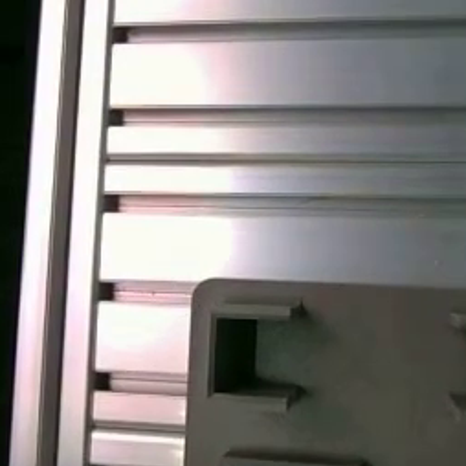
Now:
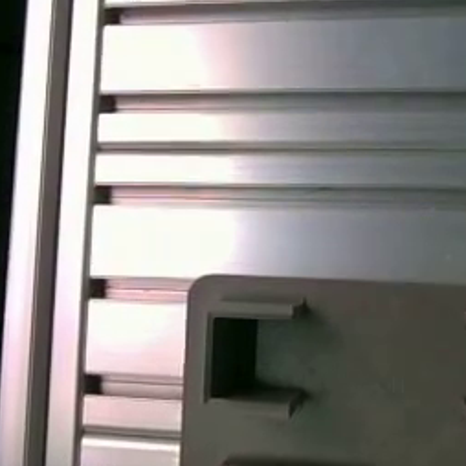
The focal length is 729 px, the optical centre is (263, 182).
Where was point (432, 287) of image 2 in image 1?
[420, 289]
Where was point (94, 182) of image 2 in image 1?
[103, 191]
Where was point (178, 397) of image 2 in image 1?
[183, 393]
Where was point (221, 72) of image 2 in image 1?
[223, 88]
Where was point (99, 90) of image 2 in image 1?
[108, 105]
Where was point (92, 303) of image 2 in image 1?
[102, 305]
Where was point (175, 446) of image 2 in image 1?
[179, 439]
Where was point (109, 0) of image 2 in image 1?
[117, 20]
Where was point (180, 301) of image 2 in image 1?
[185, 303]
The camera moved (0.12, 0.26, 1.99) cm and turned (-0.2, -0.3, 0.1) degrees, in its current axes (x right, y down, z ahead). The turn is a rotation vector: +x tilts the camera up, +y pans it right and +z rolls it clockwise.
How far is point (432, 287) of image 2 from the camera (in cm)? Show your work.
In image 1: (420, 289)
Lens distortion: small
Corrected for the turn = (420, 289) rotated by (0.2, 0.3, -0.1) degrees = (424, 286)
Disparity in x = 424 - 432 = -8 px, too small to triangulate
Depth ~ 28.7 cm
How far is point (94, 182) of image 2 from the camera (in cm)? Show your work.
In image 1: (103, 191)
Lens distortion: small
Corrected for the turn = (103, 191) rotated by (0.2, 0.3, -0.1) degrees = (107, 189)
Disparity in x = 107 - 94 = 13 px
Pixels from centre = 107 - 263 = -156 px
Depth = (focal length * move right - pixels from centre * move ahead) / disparity = (729 * 0.12 - (-156) * 1.99) / 13 = (87.48 - (-310.44)) / 13 = 397.92 / 13 = 30.6 cm
